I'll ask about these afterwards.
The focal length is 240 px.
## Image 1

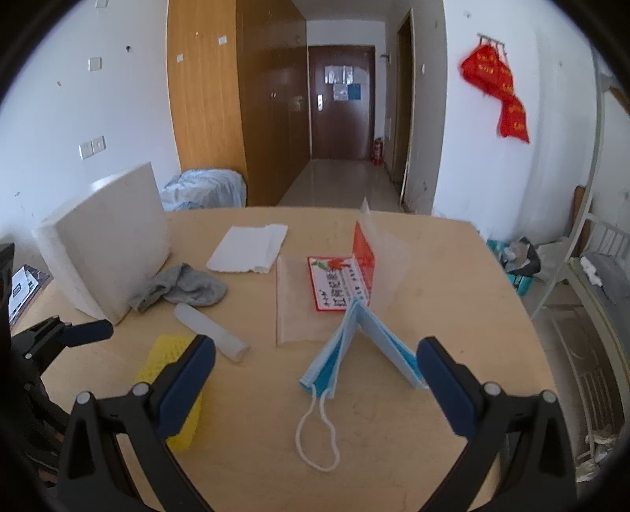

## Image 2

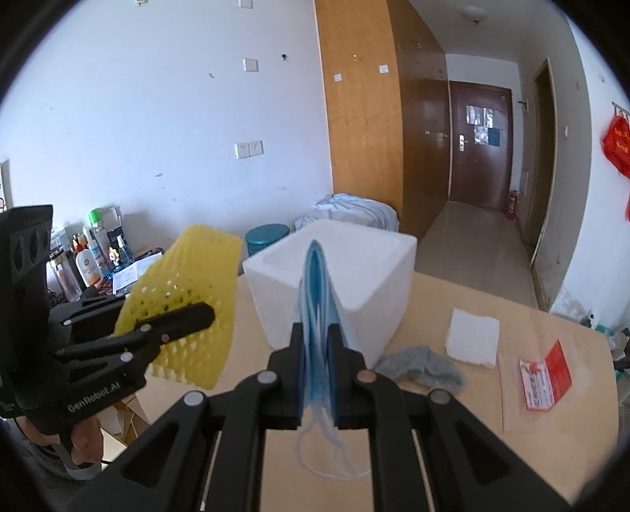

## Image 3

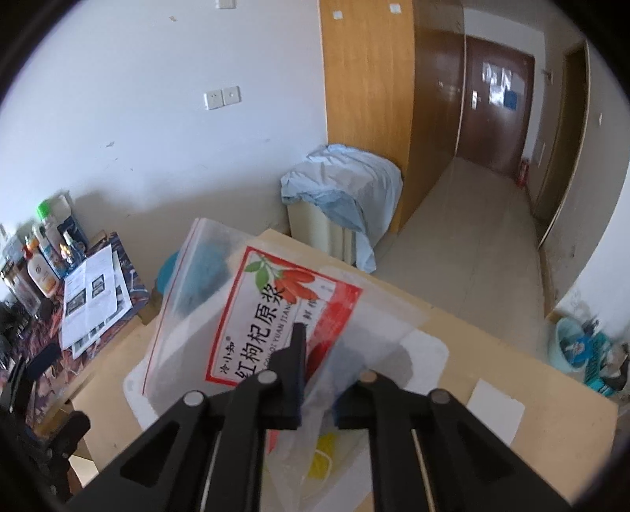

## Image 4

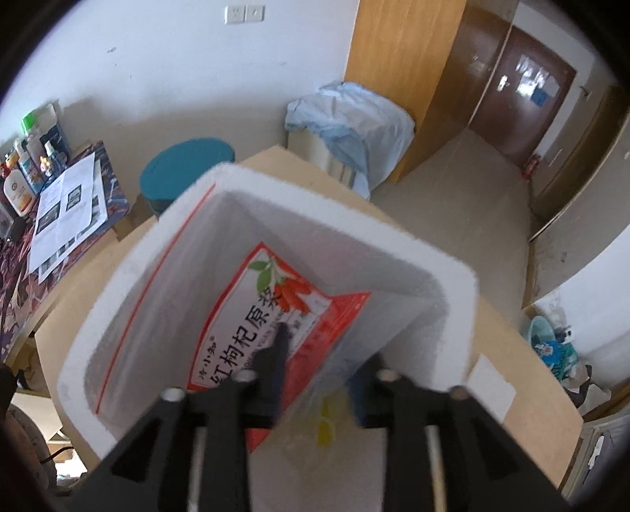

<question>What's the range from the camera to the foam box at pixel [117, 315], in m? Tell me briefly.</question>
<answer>Roughly 0.085 m.</answer>
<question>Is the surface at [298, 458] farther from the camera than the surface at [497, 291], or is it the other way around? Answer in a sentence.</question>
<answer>The surface at [497, 291] is further away.</answer>
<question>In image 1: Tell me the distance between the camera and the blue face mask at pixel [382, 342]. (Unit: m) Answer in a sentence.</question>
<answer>I'd estimate 0.195 m.</answer>
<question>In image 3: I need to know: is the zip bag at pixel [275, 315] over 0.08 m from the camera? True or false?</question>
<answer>true</answer>
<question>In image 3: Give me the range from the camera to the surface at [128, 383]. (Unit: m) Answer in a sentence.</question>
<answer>I'd estimate 0.125 m.</answer>
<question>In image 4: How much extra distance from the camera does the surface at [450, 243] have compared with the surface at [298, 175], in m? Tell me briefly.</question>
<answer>About 0.983 m.</answer>
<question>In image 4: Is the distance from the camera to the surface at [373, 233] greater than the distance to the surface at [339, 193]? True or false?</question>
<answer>false</answer>
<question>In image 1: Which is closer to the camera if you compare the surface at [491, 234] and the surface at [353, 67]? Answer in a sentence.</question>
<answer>I'd say the surface at [491, 234].</answer>
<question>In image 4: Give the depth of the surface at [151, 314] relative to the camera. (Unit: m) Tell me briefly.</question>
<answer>0.102 m from the camera.</answer>
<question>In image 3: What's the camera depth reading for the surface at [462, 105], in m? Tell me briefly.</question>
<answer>Close to 2.346 m.</answer>
